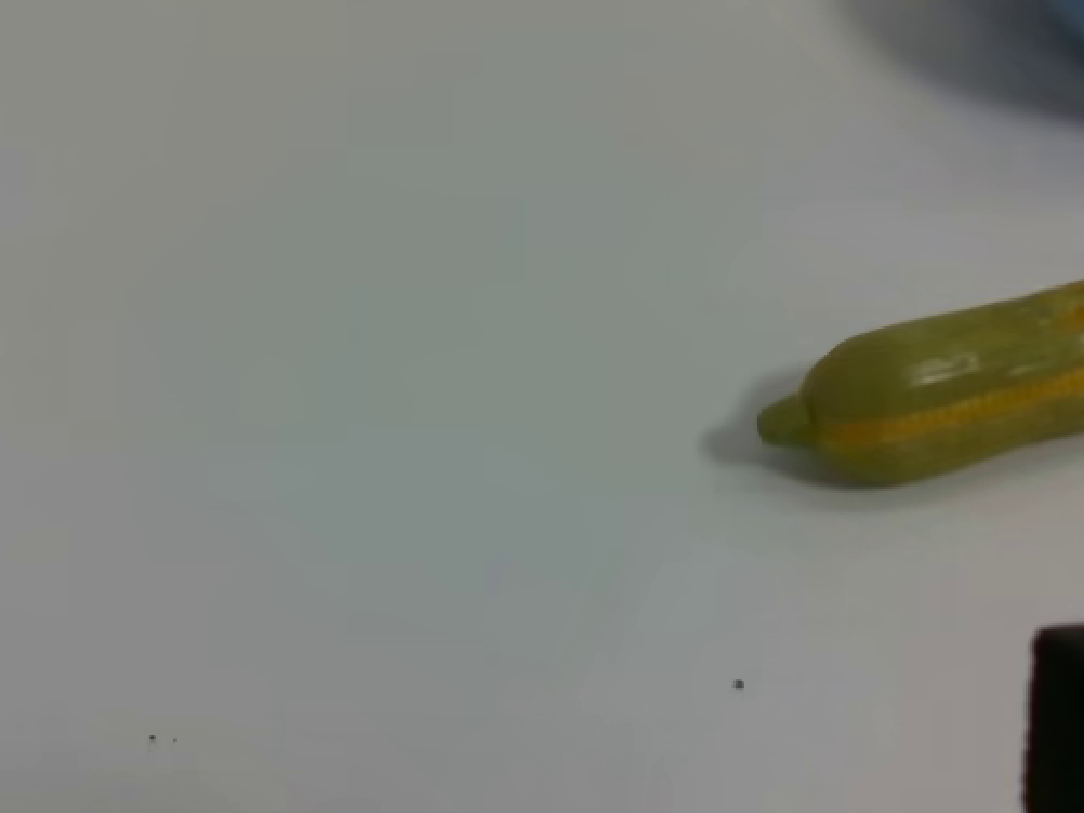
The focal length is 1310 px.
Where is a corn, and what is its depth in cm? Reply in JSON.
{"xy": [983, 392], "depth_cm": 35.6}
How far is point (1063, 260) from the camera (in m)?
0.446
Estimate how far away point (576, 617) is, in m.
0.359
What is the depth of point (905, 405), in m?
0.353
